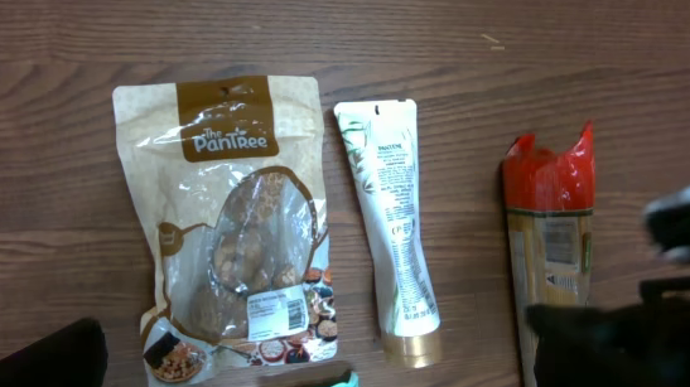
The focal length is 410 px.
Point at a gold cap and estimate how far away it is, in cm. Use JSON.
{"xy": [411, 352], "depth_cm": 31.1}
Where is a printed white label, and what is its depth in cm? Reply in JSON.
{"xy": [278, 308], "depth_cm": 31.5}
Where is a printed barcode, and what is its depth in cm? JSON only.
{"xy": [560, 230], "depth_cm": 31.3}
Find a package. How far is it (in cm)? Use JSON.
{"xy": [218, 139], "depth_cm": 29.6}
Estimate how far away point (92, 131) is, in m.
0.306
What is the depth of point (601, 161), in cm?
39.8
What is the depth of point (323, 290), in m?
0.331
